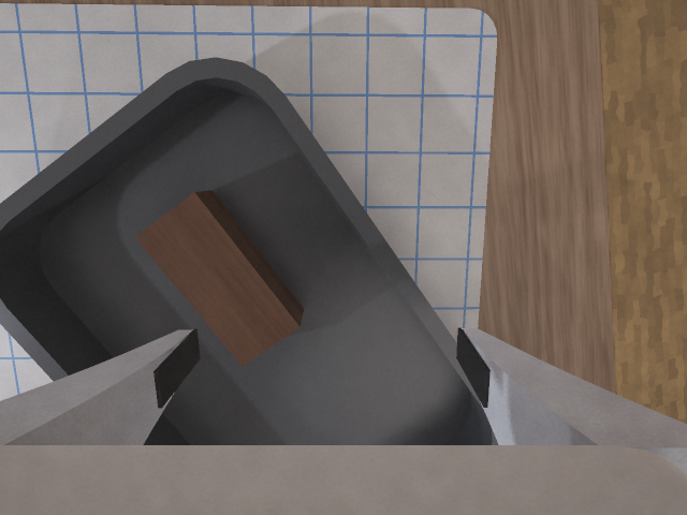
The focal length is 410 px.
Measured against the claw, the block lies left.
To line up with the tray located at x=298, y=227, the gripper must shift left.
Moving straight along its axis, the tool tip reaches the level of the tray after 66 mm.
